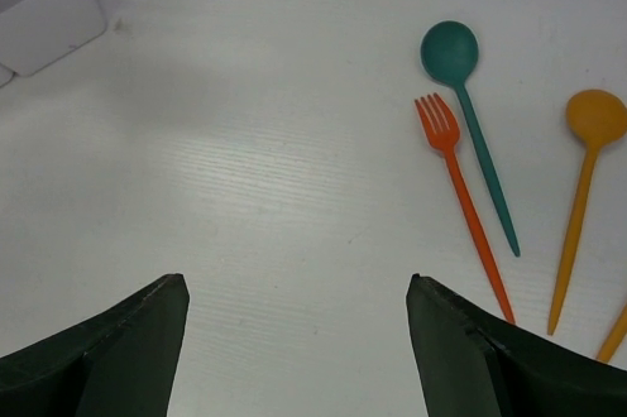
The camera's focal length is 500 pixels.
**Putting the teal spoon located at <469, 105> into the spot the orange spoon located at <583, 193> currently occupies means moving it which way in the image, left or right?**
Right

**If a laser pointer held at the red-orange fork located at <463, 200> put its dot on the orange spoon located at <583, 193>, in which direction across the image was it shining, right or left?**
Right

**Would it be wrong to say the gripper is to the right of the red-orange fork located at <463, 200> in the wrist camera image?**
Yes

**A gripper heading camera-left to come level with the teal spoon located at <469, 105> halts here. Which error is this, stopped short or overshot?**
Overshot

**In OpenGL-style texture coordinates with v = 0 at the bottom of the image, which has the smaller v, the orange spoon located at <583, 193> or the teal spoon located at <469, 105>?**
The orange spoon

